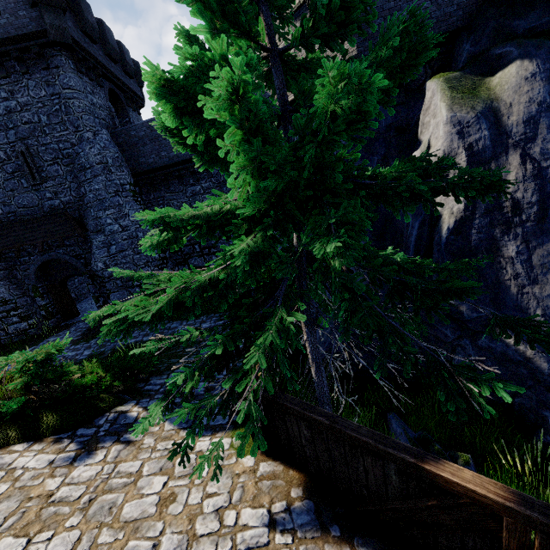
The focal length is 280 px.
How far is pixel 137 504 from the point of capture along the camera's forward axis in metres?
3.61

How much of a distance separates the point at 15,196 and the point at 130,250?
267 inches

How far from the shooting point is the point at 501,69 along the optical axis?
5.82 m

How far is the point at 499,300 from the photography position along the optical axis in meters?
5.40

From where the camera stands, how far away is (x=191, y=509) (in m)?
3.50

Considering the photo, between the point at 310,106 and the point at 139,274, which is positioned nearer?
the point at 310,106

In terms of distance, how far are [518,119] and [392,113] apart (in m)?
3.76

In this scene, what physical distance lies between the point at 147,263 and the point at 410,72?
51.5ft

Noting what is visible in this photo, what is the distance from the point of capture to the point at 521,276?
524cm

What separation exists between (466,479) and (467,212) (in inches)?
202

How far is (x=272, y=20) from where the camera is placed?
14.9ft

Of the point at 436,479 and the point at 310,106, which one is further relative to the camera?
the point at 310,106

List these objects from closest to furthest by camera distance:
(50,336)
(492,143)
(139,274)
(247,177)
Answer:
(247,177), (139,274), (492,143), (50,336)

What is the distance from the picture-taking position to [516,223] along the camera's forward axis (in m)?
5.32

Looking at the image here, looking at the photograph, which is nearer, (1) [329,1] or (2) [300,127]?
(2) [300,127]

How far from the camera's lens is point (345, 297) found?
3.12 metres

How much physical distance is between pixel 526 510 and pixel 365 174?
12.1ft

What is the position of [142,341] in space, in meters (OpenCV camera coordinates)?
(-6.05, 3.03, 12.52)

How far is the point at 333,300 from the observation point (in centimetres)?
347

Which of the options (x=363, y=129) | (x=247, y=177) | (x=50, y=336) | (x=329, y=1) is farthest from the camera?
(x=50, y=336)

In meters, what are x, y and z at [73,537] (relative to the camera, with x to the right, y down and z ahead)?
(-2.37, 3.09, 3.24)

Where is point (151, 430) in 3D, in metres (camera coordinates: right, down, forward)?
(-2.26, 2.85, 5.05)

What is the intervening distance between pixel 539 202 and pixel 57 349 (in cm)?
986
